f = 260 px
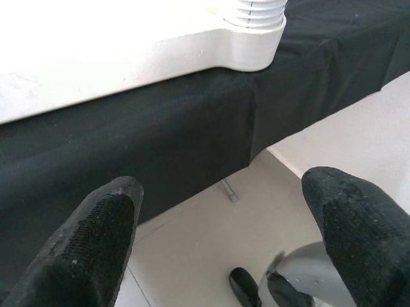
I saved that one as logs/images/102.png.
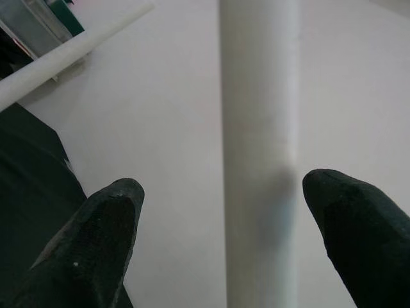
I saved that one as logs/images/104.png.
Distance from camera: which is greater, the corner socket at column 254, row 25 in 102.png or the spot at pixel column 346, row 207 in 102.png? The corner socket at column 254, row 25 in 102.png
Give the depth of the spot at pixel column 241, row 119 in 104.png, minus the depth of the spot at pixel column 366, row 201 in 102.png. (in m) 0.028 m
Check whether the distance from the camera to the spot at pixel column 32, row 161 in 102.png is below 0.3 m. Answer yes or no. Yes
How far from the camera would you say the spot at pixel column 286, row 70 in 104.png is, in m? 0.090 m
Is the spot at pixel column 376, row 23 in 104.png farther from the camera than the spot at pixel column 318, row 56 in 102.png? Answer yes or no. Yes
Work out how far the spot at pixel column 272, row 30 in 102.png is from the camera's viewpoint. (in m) 0.238 m
